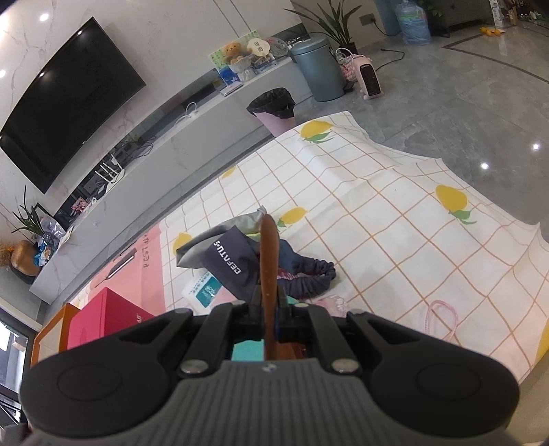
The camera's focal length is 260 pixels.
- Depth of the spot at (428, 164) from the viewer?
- approx. 33.5 cm
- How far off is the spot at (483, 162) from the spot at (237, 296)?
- approx. 92.8 cm
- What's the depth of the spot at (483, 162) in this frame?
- approx. 65.3 cm
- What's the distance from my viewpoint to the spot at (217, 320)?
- approx. 7.9 cm
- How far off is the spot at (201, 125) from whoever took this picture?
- approx. 146.0 cm
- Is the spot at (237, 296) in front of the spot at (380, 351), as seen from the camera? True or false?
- false
